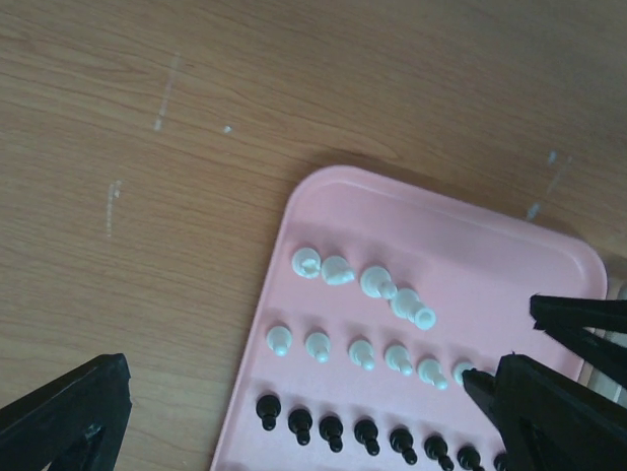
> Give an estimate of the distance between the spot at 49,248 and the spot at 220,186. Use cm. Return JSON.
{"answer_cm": 10.7}
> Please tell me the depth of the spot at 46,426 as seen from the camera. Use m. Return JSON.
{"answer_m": 0.067}
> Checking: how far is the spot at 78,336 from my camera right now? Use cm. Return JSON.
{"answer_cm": 23.6}
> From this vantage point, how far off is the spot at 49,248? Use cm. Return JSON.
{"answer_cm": 23.0}
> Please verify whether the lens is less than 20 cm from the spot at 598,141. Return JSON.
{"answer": false}
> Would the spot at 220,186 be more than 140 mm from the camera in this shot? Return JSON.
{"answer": true}
